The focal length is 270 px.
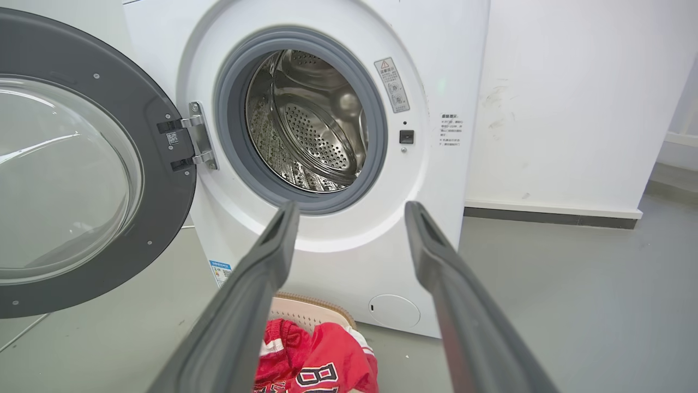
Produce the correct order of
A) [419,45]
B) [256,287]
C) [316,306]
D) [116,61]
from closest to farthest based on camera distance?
[256,287]
[419,45]
[116,61]
[316,306]

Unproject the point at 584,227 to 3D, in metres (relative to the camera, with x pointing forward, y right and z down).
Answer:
(0.960, 0.876, 0.126)

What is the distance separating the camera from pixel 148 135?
1.539ft

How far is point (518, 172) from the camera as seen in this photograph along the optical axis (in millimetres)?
963

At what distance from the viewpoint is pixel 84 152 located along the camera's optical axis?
0.407 metres

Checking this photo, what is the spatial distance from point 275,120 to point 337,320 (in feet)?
2.140

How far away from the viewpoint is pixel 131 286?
858mm

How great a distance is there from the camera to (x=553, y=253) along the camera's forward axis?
859mm

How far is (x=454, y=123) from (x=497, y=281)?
0.605 meters

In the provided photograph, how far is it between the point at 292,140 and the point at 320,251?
485 millimetres

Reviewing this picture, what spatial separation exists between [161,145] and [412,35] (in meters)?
0.466

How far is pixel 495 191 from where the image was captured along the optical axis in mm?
1016

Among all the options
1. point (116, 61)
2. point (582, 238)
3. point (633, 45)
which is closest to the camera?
point (116, 61)

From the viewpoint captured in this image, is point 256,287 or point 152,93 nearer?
point 256,287

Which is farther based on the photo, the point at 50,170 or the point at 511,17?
the point at 511,17

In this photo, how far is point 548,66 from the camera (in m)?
0.799

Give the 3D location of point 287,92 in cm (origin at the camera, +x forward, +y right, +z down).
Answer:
(85.9, -19.0, -32.4)

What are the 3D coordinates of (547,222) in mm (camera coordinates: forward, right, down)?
(1004, 765, 111)

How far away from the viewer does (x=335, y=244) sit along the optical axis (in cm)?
56.7

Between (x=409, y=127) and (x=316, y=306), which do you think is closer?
(x=409, y=127)

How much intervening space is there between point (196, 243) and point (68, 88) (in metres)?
0.783

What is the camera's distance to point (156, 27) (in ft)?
1.474

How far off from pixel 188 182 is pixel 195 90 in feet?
0.591
